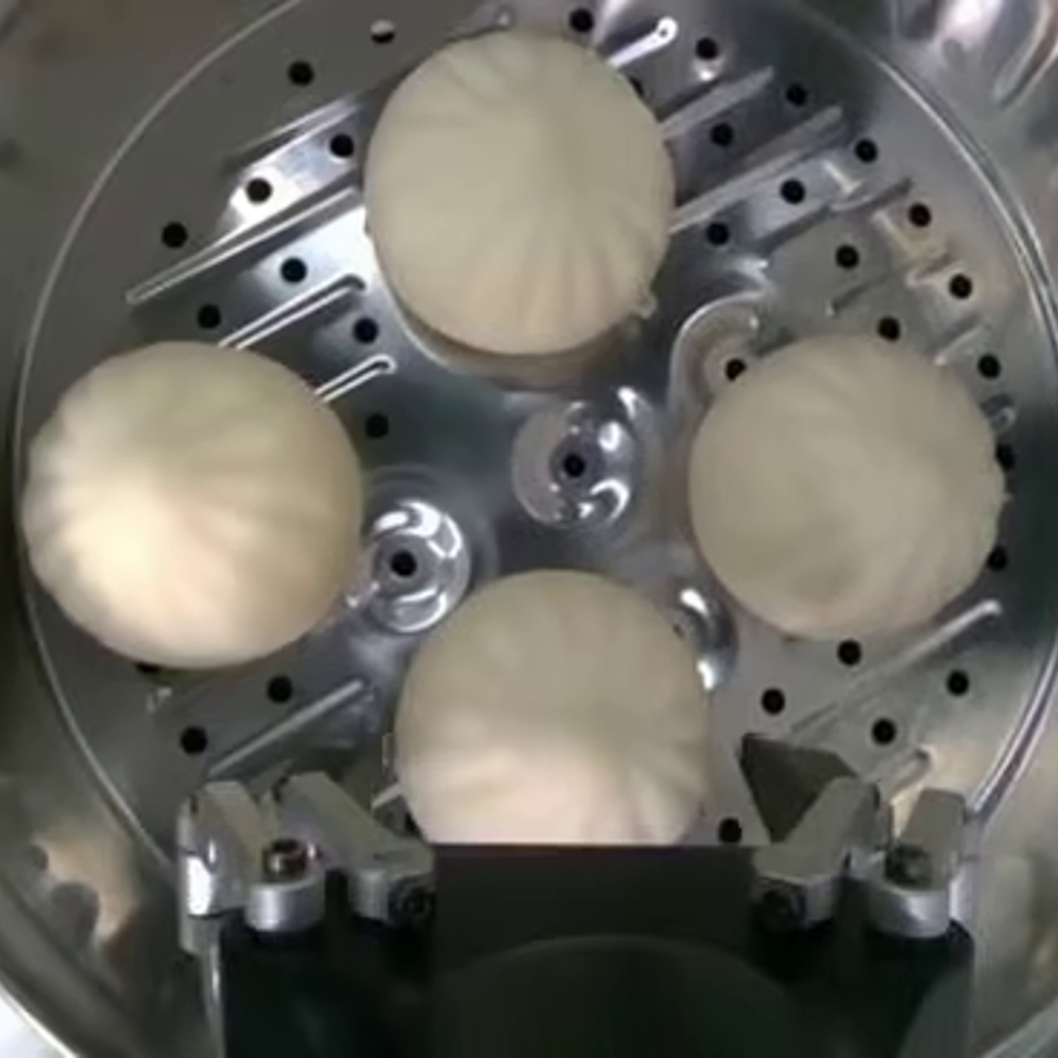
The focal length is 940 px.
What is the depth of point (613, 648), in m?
0.211
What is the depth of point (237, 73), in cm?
24.4
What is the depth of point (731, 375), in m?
0.251
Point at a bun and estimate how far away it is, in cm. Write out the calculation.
Pixel: (553, 708)
Opposite edges: (398, 707), (708, 707)
Span in pixels = 708 - 398 = 310 px
Physical span ≈ 7.7 cm
Depth = focal length * physical span / span in pixels = 940 * 7.7 / 310 = 23.3 cm
